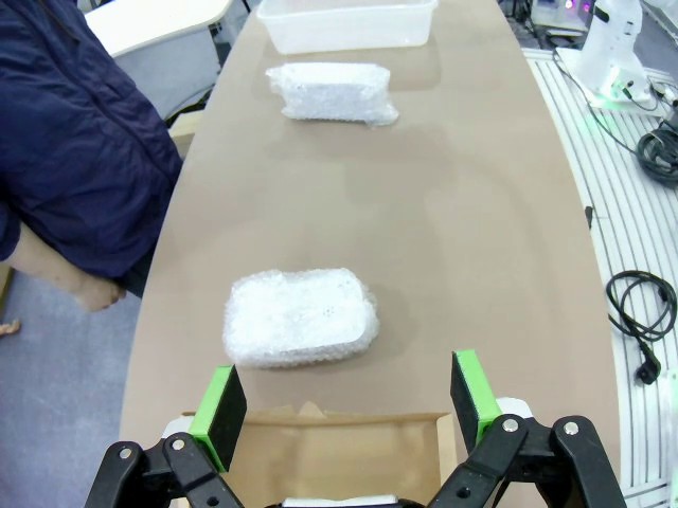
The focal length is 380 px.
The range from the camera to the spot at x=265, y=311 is 37.3 cm.
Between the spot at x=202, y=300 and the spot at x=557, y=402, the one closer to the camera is the spot at x=557, y=402.
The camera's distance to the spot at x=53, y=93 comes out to 39.7 cm.
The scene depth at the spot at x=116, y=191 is 53.0 cm.
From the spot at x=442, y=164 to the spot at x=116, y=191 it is 49.6 cm.
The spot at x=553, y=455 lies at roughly 8.3 cm from the camera.
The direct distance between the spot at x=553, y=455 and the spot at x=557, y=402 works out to 34.1 cm.
